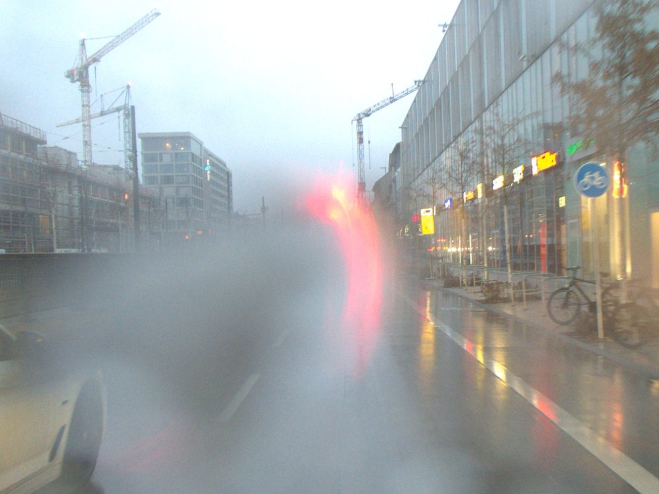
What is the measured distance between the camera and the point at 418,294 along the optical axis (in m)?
42.3

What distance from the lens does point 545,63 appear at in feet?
44.8

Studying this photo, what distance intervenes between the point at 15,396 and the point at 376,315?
38.1m

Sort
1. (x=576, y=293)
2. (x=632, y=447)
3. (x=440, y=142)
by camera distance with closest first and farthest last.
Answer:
1. (x=632, y=447)
2. (x=576, y=293)
3. (x=440, y=142)

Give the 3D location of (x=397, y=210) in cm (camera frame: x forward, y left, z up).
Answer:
(4244, -355, 183)

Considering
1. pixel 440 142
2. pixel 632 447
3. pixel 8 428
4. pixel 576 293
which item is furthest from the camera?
pixel 440 142

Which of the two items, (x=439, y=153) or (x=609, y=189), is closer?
(x=609, y=189)

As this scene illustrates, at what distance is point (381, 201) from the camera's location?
42.5 m

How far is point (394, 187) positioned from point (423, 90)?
196 inches

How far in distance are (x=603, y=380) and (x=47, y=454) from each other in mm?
10857

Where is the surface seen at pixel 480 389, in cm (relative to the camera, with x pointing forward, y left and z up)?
(4142, -776, -700)

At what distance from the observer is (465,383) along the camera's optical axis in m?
41.7

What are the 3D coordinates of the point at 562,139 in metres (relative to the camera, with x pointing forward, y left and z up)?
(13.74, -4.00, 1.76)

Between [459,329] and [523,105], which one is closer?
[523,105]

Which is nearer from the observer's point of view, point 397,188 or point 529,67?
point 529,67

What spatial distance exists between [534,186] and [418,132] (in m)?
28.6

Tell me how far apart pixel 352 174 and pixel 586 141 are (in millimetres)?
28998

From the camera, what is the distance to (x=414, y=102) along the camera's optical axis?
41.8m

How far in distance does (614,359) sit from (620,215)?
233 cm

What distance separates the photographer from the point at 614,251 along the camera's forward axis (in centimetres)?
1354

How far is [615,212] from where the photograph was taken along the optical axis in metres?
13.6

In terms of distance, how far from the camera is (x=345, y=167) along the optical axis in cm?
4243

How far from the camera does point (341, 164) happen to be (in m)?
42.5
